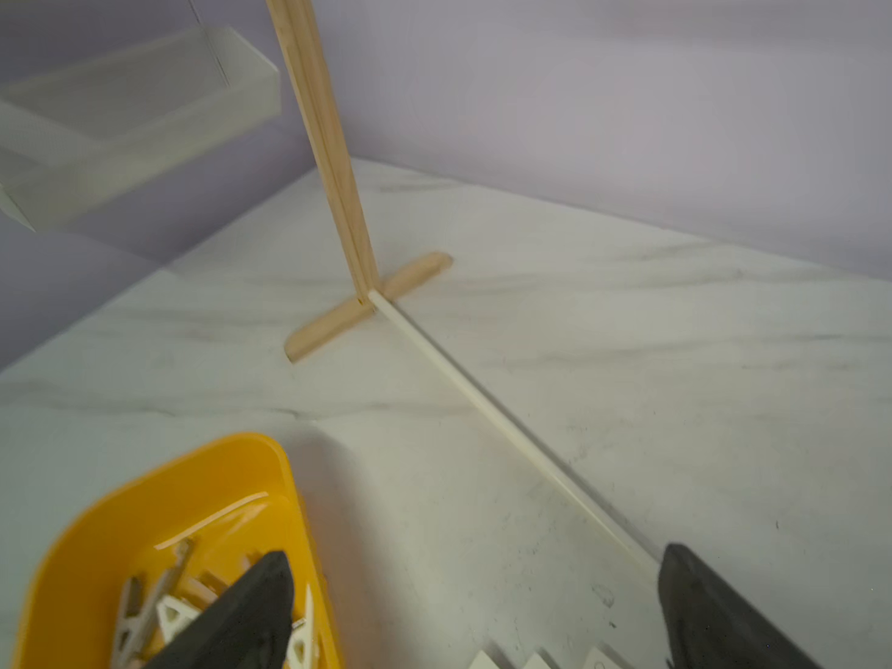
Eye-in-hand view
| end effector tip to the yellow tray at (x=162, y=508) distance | 336 mm |
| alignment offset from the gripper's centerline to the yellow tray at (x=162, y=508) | left by 241 mm and down by 166 mm |
